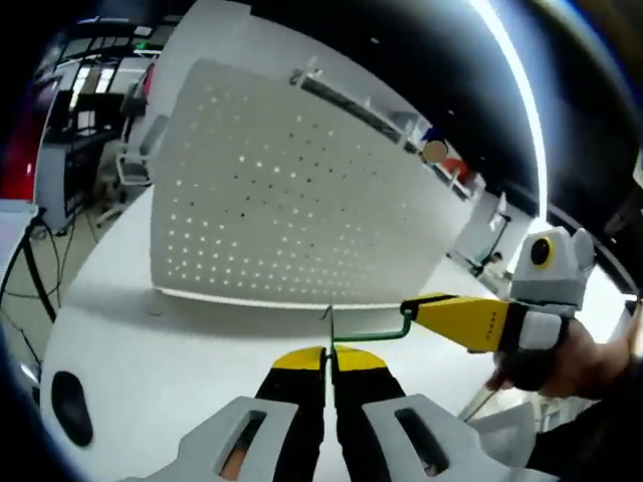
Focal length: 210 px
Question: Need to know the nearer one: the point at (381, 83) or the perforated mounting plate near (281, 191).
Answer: That would be the perforated mounting plate near (281, 191).

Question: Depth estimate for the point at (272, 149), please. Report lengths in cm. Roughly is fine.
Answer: Depth: 26 cm.

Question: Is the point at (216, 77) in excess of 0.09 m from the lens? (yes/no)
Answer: yes

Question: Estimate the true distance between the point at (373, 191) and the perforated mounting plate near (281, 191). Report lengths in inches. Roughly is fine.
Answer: 6 in or so.

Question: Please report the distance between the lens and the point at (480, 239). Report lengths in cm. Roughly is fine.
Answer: About 419 cm from the camera.

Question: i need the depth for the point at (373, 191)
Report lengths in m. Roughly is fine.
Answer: 0.36 m or so.

